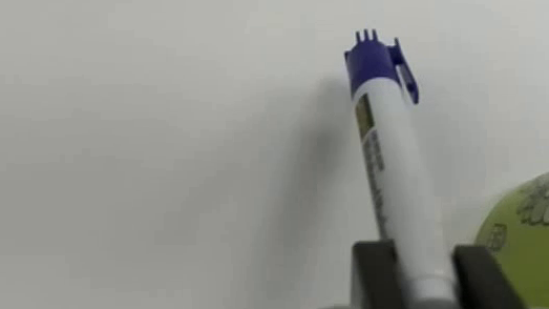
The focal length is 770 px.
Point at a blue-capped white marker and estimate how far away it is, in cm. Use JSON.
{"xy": [383, 87], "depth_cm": 21.6}
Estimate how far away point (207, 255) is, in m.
0.261
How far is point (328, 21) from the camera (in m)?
0.281
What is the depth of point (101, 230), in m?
0.255
